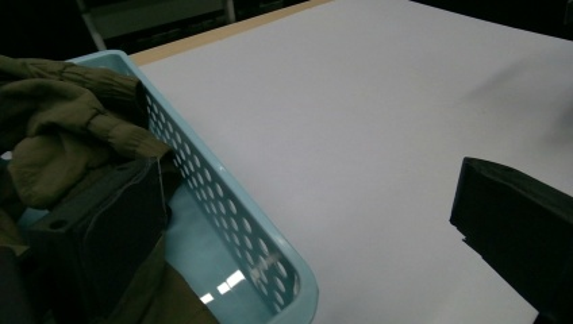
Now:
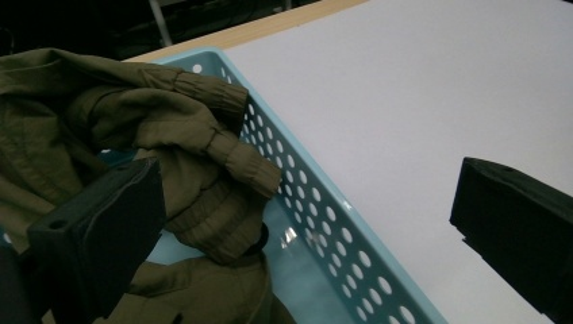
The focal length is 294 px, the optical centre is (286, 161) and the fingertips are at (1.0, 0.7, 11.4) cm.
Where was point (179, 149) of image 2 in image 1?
[62, 130]
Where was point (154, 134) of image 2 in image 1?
[39, 120]
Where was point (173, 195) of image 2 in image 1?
[60, 174]
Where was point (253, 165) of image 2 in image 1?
[135, 139]
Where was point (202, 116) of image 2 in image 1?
[83, 99]
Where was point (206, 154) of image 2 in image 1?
[88, 132]
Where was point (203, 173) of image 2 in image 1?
[90, 153]
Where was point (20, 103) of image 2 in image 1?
out of view
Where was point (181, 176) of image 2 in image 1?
[65, 155]
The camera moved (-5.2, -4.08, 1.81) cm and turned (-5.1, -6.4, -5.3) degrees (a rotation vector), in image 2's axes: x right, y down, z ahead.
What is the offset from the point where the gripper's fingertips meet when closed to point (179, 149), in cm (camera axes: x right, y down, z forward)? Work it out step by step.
In image 1: (62, 130)
Lens distortion: small
Corrected for the turn = (62, 130) rotated by (5.1, 6.4, 5.3) degrees = (112, 88)
Disparity in x = 112 - 179 = -67 px
Pixels from centre = 112 - 286 = -174 px
Depth = (focal length * move right - pixels from centre * move ahead) / disparity = (294 * (-5.2) - (-174) * 1.81) / (-67) = (-1528.8 - (-314.94)) / (-67) = -1213.86 / (-67) = 18.1 cm
Right of the camera = (x - centre x) * depth / focal length = (179 - 286) * 18.1 / 294 = -6.6 cm
Down from the camera = (y - centre y) * depth / focal length = (149 - 161) * 18.1 / 294 = -0.7 cm
From the fingertips = (right, down, depth) - fingertips = (-6.6, -0.7, 18.1) - (1.0, 0.7, 11.4) = (-7.6, -1.4, 6.7) cm
Between the fingers? no
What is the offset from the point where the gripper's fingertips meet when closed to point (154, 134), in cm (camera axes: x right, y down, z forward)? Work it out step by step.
In image 1: (39, 120)
Lens distortion: small
Corrected for the turn = (39, 120) rotated by (5.1, 6.4, 5.3) degrees = (92, 77)
Disparity in x = 92 - 154 = -62 px
Pixels from centre = 92 - 286 = -194 px
Depth = (focal length * move right - pixels from centre * move ahead) / disparity = (294 * (-5.2) - (-194) * 1.81) / (-62) = (-1528.8 - (-351.14)) / (-62) = -1177.66 / (-62) = 19.0 cm
Right of the camera = (x - centre x) * depth / focal length = (154 - 286) * 19.0 / 294 = -8.5 cm
Down from the camera = (y - centre y) * depth / focal length = (134 - 161) * 19.0 / 294 = -1.7 cm
From the fingertips = (right, down, depth) - fingertips = (-8.5, -1.7, 19.0) - (1.0, 0.7, 11.4) = (-9.5, -2.4, 7.6) cm
Between the fingers? no
